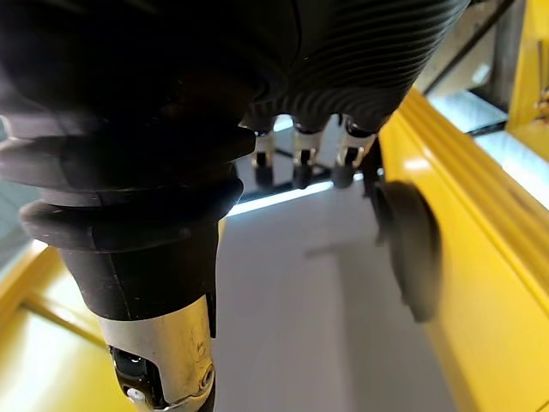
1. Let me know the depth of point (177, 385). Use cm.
Approx. 9.0 cm
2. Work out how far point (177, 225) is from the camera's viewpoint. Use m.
Approx. 0.061 m
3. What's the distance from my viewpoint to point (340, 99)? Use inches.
Approx. 4.0 in
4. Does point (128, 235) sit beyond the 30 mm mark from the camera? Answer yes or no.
Yes
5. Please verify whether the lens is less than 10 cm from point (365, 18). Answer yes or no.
Yes
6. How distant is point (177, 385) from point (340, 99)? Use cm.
Approx. 12.1 cm
